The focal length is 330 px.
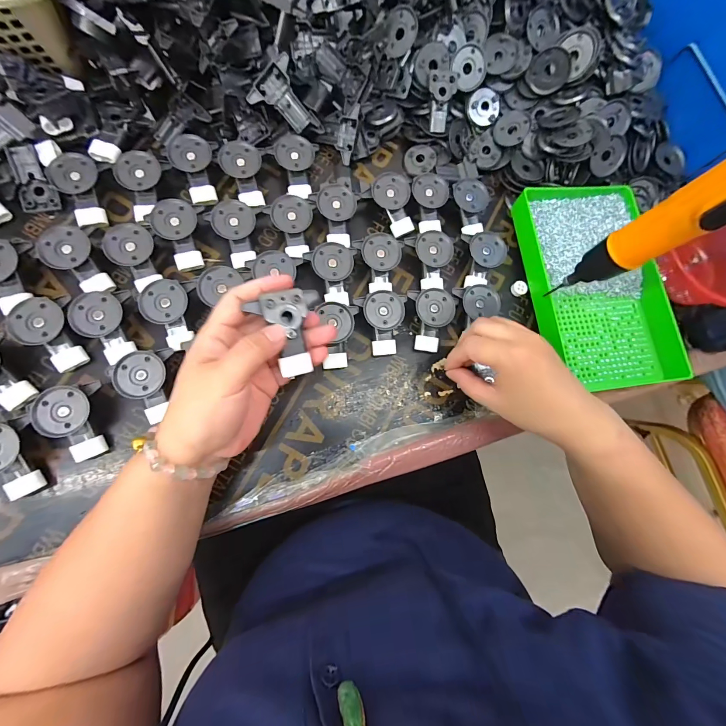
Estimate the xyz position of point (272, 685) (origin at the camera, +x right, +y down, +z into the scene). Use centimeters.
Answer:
(-5.7, 20.1, 20.5)

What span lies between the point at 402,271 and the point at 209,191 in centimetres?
23.2

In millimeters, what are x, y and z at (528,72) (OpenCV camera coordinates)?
(196, -345, 390)

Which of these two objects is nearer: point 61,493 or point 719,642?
point 719,642

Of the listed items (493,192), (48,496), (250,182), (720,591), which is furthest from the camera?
(493,192)

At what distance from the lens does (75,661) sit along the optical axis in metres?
0.231

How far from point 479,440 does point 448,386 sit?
0.217ft

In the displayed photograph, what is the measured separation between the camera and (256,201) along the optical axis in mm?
368

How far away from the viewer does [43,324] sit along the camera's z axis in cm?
29.8

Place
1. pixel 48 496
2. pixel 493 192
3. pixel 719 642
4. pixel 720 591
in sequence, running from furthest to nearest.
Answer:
pixel 493 192 > pixel 48 496 > pixel 720 591 > pixel 719 642

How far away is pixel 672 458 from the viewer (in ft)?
2.655

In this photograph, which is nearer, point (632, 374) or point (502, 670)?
point (502, 670)

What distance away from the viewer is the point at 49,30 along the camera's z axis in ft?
1.007

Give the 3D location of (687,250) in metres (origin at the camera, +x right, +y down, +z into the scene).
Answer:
(0.442, -0.153, 0.446)

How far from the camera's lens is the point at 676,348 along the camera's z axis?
369 mm

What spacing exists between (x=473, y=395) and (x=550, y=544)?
906 millimetres

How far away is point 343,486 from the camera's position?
0.330 meters

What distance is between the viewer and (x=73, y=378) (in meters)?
0.314

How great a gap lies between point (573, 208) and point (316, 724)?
0.538m

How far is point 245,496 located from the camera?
1.049 feet

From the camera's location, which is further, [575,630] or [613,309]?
[613,309]

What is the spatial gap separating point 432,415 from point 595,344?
0.214m

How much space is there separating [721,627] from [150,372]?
0.483 m
